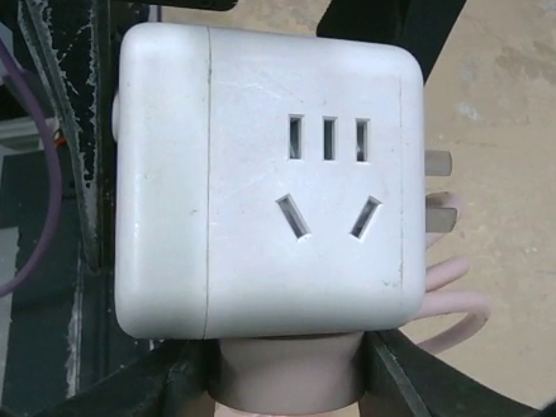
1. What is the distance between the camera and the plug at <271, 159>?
About 9.8 centimeters
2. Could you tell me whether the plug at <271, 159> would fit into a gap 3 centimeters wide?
No
